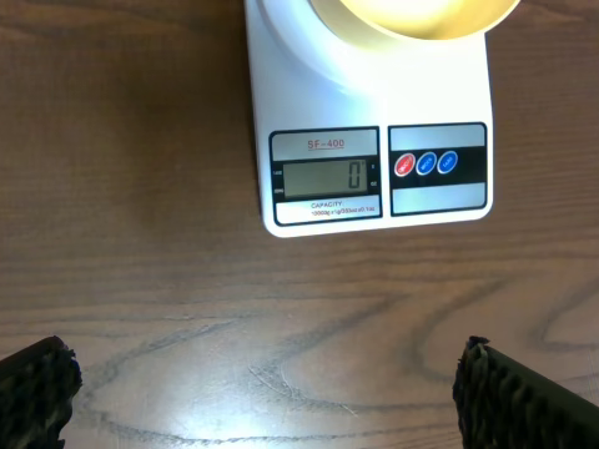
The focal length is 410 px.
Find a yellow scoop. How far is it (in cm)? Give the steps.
Pixel: (370, 23)
Endpoints: (327, 24), (496, 24)
Apparent span = 496 - 327 = 169 px
Actual span: about 7.9 cm
Distance = focal length * actual span / apparent span = 410 * 7.9 / 169 = 19.2 cm
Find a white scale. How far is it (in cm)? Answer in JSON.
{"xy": [374, 117], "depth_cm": 24.3}
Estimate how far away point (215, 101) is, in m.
0.251
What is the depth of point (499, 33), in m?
0.284
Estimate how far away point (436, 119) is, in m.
0.250
